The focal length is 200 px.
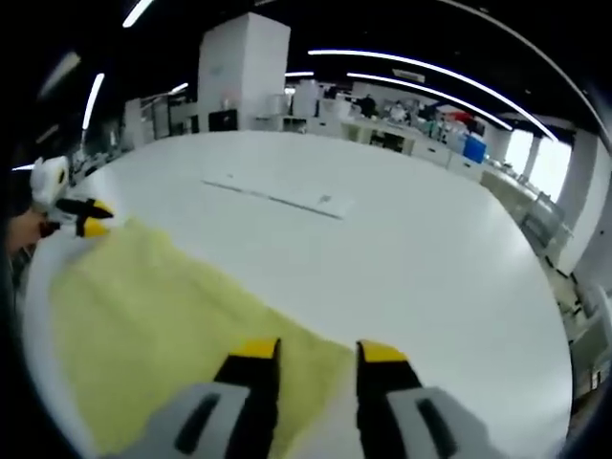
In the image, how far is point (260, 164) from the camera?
412 mm

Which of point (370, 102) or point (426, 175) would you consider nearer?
point (426, 175)

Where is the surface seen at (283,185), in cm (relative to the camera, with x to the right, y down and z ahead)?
(-5.2, -10.5, 32.8)

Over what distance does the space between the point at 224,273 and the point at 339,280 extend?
106 millimetres

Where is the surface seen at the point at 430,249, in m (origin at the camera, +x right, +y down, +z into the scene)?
(0.146, 0.003, 0.224)

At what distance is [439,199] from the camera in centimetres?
35.5

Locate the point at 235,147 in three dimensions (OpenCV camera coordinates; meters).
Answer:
(-0.251, -0.316, 0.552)

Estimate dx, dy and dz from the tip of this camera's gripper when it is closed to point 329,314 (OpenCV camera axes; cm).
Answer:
(0.1, -0.2, 2.5)

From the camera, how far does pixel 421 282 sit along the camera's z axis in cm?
18.1

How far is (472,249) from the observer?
9.17 inches

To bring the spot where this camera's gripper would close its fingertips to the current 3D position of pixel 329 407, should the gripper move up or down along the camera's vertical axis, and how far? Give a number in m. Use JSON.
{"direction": "down", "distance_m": 0.046}

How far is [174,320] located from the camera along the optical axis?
120 millimetres

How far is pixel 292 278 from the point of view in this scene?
179mm

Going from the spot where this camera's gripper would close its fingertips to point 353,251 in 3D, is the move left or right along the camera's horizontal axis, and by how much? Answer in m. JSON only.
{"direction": "right", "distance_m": 0.030}

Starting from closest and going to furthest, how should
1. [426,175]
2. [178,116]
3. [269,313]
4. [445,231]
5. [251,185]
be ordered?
[269,313] → [445,231] → [251,185] → [426,175] → [178,116]

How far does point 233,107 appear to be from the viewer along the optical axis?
2.06 metres

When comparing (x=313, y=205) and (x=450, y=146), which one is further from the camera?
(x=450, y=146)

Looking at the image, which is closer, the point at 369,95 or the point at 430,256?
the point at 430,256

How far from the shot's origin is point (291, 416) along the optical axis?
88 mm

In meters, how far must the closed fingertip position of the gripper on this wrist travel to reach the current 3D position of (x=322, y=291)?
0.05

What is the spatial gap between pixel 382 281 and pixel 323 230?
9.3 cm

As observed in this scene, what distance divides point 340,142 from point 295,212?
553 mm

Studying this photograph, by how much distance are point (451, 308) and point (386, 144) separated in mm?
4704

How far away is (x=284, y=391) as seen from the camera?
0.10 meters

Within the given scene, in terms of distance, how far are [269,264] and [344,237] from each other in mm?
91

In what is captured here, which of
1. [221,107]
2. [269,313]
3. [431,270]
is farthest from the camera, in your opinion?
[221,107]

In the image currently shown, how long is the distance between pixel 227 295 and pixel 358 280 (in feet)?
0.38
